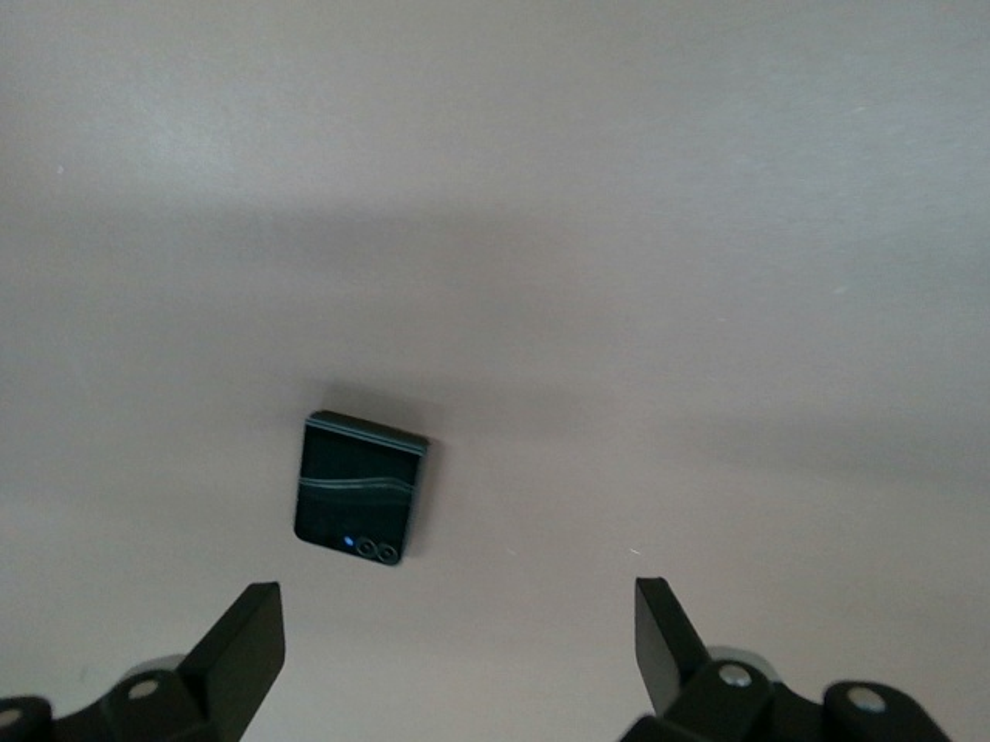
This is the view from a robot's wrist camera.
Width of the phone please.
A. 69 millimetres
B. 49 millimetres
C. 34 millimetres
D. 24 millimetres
A
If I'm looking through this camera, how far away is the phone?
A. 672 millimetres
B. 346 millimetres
B
